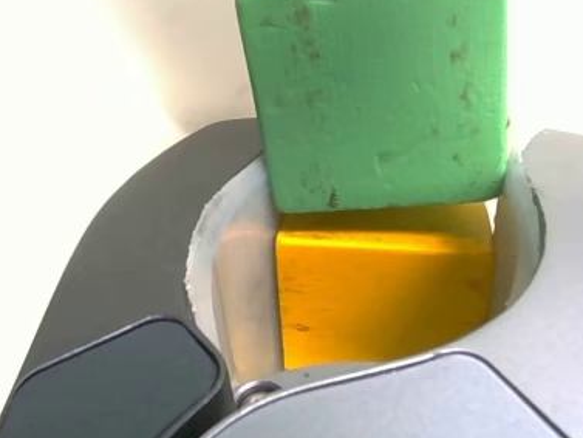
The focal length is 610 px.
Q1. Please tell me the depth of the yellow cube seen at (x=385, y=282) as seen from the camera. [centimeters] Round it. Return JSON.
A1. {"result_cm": 11}

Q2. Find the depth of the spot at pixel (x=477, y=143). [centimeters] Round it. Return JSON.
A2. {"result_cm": 9}

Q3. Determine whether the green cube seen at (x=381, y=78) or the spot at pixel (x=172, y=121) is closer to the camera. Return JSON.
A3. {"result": "green cube seen at (x=381, y=78)"}

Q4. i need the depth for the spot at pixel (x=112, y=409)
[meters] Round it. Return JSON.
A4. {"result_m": 0.07}

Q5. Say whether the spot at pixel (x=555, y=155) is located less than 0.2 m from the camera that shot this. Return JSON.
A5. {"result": true}

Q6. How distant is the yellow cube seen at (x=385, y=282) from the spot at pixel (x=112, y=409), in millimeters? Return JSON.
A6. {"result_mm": 54}

